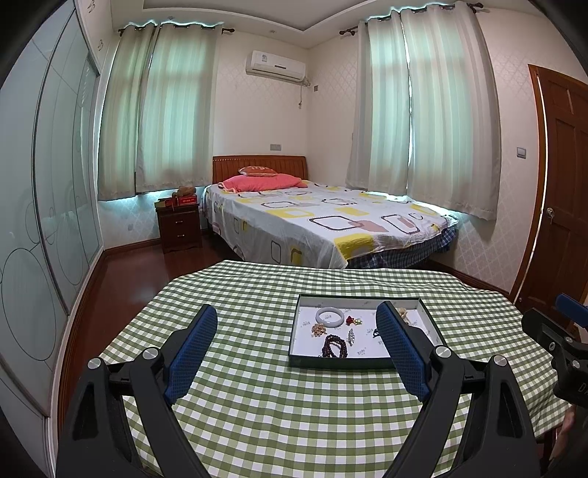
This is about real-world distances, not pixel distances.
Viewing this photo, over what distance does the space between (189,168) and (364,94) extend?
211.2 centimetres

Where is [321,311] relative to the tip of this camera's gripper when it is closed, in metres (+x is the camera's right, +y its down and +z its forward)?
(0.062, 0.130, 0.418)

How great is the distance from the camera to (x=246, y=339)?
1.491 ft

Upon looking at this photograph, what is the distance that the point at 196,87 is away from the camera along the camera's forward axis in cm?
192.0

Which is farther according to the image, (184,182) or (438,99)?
(184,182)

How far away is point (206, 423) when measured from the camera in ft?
0.827

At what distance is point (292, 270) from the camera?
82.9cm

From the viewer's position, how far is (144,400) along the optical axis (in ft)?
0.152

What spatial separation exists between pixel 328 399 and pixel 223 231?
180.7 centimetres

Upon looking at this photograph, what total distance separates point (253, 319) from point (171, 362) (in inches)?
18.71

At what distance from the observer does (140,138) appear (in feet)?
5.735

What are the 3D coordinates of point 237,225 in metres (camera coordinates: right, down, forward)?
(-0.427, -0.146, 1.598)

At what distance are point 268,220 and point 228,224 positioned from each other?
660 millimetres

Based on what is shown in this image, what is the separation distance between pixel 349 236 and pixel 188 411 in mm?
824

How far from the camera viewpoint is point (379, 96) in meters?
1.842

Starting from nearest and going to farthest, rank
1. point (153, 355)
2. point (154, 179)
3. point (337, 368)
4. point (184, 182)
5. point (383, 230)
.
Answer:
point (153, 355) < point (337, 368) < point (383, 230) < point (154, 179) < point (184, 182)

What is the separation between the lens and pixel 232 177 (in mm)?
2476

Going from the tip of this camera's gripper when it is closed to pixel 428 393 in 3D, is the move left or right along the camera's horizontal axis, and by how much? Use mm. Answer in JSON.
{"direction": "right", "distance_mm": 46}

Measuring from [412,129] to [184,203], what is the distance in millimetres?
2367

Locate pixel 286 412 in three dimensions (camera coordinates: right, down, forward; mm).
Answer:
(-17, 269, 292)

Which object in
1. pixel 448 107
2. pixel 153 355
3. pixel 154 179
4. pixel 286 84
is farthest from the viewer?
pixel 286 84

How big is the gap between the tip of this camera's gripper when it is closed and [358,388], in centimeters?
32.1

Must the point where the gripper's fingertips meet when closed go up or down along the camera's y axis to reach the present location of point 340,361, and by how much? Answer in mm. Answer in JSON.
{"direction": "down", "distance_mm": 178}

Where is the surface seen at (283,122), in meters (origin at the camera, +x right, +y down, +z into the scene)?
(-0.185, -1.724, 2.826)

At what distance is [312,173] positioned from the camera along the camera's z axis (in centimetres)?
312.1

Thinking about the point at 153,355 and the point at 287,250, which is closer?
the point at 153,355
